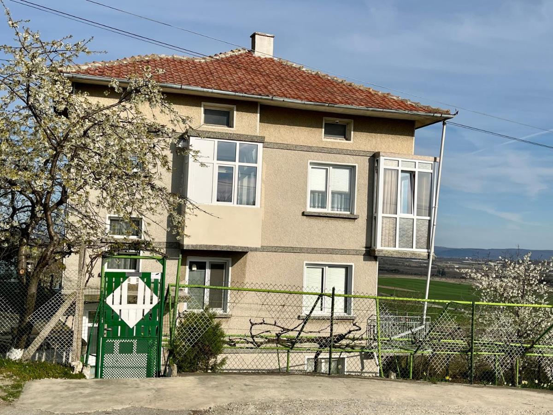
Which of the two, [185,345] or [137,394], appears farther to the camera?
[185,345]

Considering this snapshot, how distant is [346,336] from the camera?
52.2 ft

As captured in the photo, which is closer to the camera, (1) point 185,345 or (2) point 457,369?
(1) point 185,345

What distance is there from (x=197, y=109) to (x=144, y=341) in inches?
306

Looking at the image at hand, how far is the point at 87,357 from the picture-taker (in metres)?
9.52

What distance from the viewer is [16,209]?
34.8ft

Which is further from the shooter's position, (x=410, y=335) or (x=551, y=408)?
(x=410, y=335)

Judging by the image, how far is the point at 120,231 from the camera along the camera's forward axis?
14719mm

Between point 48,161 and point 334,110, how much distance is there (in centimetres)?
871

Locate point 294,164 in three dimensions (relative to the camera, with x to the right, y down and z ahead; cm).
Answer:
(48, -118, 1652)

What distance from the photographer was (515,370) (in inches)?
495

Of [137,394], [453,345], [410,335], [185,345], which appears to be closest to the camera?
[137,394]

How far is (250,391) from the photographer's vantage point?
870cm

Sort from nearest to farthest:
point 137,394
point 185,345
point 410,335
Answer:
point 137,394, point 185,345, point 410,335

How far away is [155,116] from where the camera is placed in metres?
15.3

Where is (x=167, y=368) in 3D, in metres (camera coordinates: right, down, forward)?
(-1.86, 2.76, 10.37)

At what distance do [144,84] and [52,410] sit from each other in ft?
20.1

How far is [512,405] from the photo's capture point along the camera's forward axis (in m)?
8.95

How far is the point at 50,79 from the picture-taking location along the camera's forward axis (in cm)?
1003

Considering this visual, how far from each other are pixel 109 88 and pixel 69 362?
7.77 m

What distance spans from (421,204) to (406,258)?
1609mm

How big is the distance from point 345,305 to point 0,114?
1021 centimetres

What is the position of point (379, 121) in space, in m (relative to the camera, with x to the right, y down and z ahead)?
(2.94, -2.45, 17.33)
